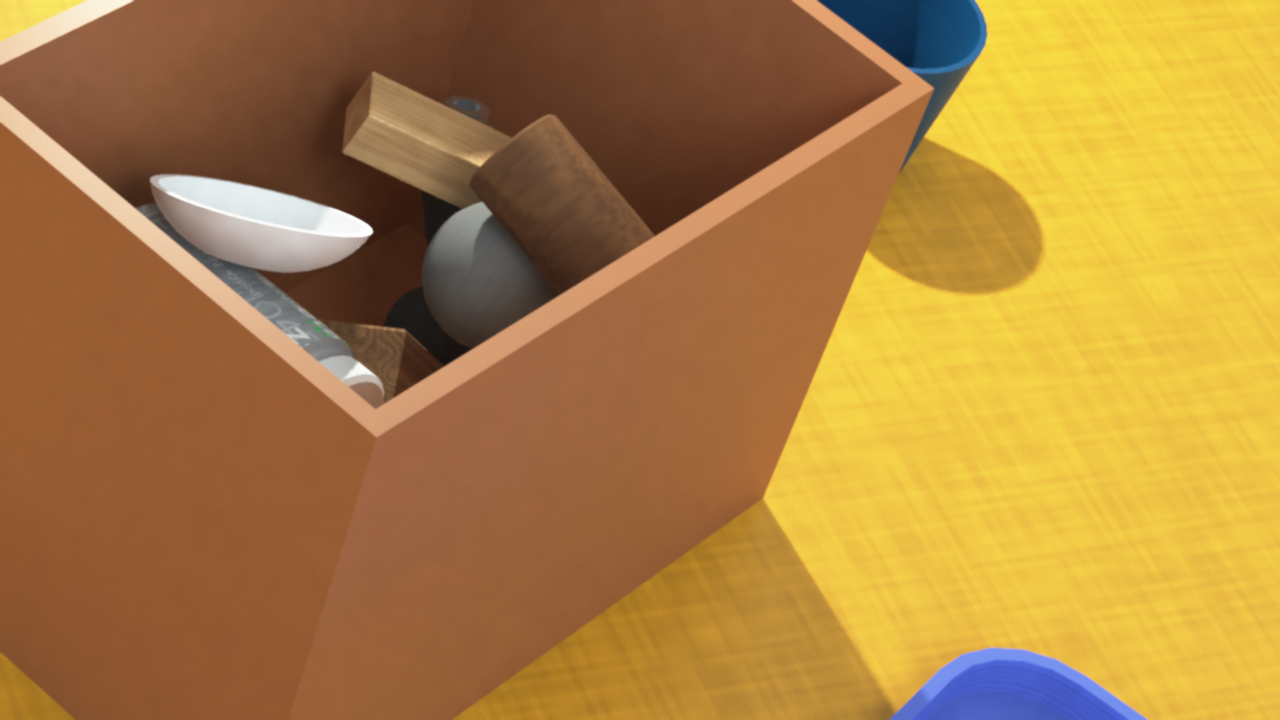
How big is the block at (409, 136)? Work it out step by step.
True span ≈ 5.4 cm
Edge pixels: (347, 107), (477, 168)
Span in pixels = √((477 − 347)² + (168 − 107)²) = 144 px
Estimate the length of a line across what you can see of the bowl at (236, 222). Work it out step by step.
True span ≈ 7.0 cm
Edge pixels: (156, 202), (352, 251)
Span in pixels = √((352 − 156)² + (251 − 202)²) = 202 px
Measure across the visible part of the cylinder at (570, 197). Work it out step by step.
True span ≈ 3.9 cm
Edge pixels: (516, 242), (601, 172)
Span in pixels = √((601 − 516)² + (242 − 172)²) = 110 px
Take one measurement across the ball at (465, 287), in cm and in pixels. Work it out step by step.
True span ≈ 4.2 cm
Edge pixels: (432, 315), (517, 245)
Span in pixels = √((517 − 432)² + (315 − 245)²) = 110 px
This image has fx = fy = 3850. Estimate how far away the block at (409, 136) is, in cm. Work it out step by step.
Depth = focal length × true span ÷ span in pixels = 3850 × 5.4 ÷ 144 = 144.4 cm
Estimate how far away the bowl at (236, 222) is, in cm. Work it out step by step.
Depth = focal length × true span ÷ span in pixels = 3850 × 7.0 ÷ 202 = 133.4 cm
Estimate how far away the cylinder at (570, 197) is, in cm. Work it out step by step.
Depth = focal length × true span ÷ span in pixels = 3850 × 3.9 ÷ 110 = 136.5 cm
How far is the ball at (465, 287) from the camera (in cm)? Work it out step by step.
Depth = focal length × true span ÷ span in pixels = 3850 × 4.2 ÷ 110 = 147.0 cm
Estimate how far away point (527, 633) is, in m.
1.418
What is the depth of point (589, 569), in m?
1.427
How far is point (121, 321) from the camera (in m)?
1.250
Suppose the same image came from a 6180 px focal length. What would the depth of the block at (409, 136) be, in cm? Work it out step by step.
Depth = focal length × true span ÷ span in pixels = 6180 × 5.4 ÷ 144 = 231.8 cm
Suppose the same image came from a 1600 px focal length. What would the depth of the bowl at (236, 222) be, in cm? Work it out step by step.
Depth = focal length × true span ÷ span in pixels = 1600 × 7.0 ÷ 202 = 55.4 cm
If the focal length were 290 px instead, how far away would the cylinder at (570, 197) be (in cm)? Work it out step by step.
Depth = focal length × true span ÷ span in pixels = 290 × 3.9 ÷ 110 = 10.3 cm
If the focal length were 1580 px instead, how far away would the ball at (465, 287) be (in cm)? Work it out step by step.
Depth = focal length × true span ÷ span in pixels = 1580 × 4.2 ÷ 110 = 60.3 cm
